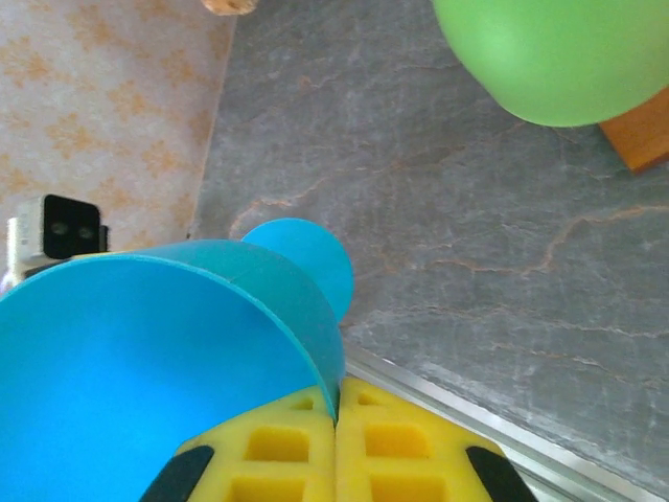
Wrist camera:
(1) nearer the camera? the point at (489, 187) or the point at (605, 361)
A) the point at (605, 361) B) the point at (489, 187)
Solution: A) the point at (605, 361)
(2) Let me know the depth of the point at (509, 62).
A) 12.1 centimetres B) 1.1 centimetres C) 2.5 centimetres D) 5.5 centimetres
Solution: A) 12.1 centimetres
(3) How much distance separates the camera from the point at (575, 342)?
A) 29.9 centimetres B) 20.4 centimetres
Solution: A) 29.9 centimetres
